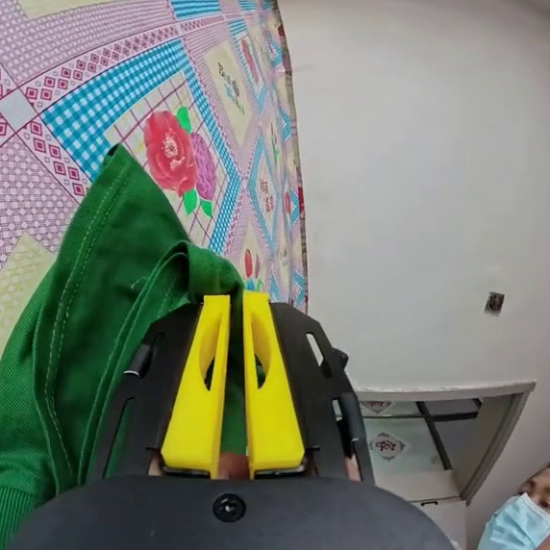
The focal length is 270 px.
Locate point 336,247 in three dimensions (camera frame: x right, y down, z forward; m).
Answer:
(0.317, -0.144, 1.390)

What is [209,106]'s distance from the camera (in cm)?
38.6

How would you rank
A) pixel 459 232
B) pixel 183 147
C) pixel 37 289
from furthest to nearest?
1. pixel 459 232
2. pixel 183 147
3. pixel 37 289

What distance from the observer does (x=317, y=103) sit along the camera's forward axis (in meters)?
1.236

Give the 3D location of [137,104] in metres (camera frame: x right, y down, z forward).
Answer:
(-0.127, -0.170, 0.213)

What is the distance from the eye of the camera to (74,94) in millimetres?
137

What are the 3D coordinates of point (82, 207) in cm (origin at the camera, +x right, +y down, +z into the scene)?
(-12.5, -4.8, 14.7)

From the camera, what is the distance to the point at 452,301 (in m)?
1.325

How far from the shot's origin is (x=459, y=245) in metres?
1.246

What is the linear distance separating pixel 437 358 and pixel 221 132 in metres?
1.628

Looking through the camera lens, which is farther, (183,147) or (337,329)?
(337,329)

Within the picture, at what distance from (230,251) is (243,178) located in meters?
0.184

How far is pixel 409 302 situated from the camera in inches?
54.09

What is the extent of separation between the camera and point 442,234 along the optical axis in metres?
1.253

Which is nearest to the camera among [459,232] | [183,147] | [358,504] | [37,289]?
[358,504]

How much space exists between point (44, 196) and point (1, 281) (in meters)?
0.059

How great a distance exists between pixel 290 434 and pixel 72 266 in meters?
0.156

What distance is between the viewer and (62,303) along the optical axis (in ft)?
0.415

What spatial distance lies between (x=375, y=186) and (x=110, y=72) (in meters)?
1.301

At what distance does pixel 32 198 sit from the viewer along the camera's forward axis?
4.48 inches

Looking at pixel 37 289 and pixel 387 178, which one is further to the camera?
pixel 387 178

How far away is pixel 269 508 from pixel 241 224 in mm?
505

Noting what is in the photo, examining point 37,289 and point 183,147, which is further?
point 183,147
